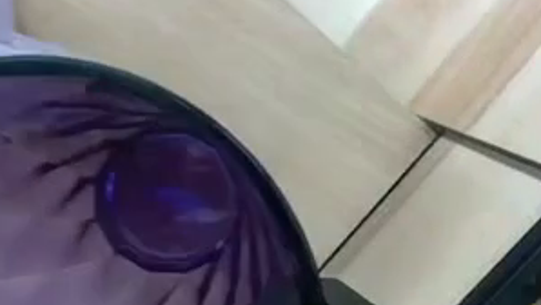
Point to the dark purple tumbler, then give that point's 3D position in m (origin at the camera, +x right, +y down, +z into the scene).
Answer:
[29, 285], at (-0.054, 0.030, 0.128)

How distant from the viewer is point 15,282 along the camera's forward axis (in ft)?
0.418

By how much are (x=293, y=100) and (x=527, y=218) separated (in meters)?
0.155

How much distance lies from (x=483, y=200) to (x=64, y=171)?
0.240m

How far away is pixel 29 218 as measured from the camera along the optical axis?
130 millimetres

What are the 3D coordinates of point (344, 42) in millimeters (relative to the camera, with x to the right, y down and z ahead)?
(35, -52, 287)

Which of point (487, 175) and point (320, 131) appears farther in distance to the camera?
point (487, 175)

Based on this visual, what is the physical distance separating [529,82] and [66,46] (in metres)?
0.221

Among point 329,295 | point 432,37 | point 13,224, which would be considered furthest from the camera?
point 432,37

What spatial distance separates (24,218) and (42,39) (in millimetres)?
124

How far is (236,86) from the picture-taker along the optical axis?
0.246 metres

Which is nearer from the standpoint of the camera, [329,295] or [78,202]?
[329,295]

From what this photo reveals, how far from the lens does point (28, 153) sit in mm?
126

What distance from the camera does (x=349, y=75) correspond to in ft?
0.826

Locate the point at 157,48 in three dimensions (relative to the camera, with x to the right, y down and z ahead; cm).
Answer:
(-4.6, -4.1, 23.8)

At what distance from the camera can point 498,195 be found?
12.29 inches

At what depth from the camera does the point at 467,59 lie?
0.296 meters

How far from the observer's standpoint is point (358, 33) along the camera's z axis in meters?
0.288
